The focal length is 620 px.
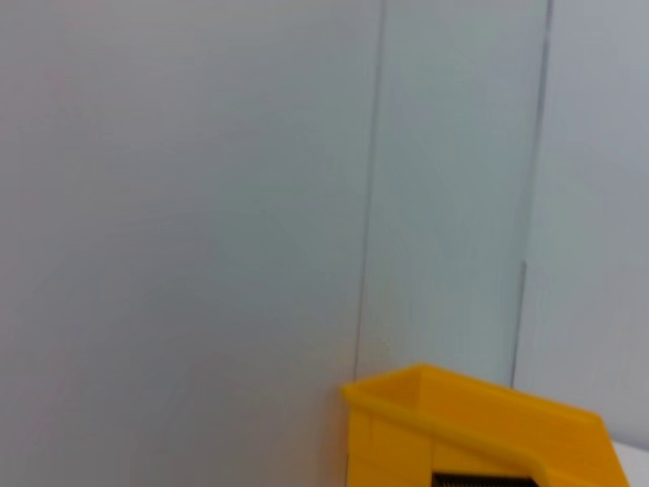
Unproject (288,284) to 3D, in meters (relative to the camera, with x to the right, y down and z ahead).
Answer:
(-0.026, 0.034, 0.542)

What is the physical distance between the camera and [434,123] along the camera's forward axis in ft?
2.333

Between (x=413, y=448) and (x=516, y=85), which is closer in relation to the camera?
(x=413, y=448)

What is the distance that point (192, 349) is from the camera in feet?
1.522

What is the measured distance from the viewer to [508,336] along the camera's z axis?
0.939m

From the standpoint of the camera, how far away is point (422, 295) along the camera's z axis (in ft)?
2.413

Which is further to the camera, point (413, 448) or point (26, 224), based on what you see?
point (413, 448)

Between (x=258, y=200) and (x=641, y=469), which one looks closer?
(x=258, y=200)

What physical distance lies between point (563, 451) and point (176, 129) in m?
0.441

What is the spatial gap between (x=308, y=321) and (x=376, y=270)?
11.5 cm

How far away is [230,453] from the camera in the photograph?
509 mm

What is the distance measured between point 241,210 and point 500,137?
499 millimetres

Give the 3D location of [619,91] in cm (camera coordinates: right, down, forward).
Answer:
(40.9, -21.1, 84.9)

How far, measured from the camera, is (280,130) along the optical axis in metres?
0.512

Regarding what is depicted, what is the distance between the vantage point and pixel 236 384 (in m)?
0.505

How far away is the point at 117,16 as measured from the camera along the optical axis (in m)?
0.387

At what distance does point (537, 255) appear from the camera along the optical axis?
91.6cm

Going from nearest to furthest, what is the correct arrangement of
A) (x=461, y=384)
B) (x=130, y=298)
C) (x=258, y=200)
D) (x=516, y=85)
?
(x=130, y=298) → (x=258, y=200) → (x=461, y=384) → (x=516, y=85)

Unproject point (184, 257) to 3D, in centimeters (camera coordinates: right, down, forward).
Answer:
(-9.7, 0.8, 44.8)

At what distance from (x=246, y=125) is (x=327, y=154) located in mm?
105

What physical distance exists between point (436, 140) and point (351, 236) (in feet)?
0.627

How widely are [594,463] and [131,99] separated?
487 millimetres

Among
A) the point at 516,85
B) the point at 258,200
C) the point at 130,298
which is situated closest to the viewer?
the point at 130,298
